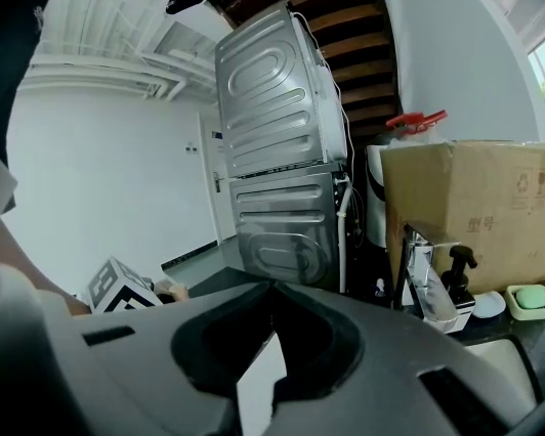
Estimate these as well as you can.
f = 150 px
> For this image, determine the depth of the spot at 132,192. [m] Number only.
1.37
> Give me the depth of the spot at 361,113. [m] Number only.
1.45
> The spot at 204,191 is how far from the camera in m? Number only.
2.15
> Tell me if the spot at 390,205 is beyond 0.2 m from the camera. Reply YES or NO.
YES.
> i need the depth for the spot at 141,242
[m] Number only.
1.47
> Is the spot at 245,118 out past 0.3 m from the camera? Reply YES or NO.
YES.
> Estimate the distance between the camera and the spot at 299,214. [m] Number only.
0.59
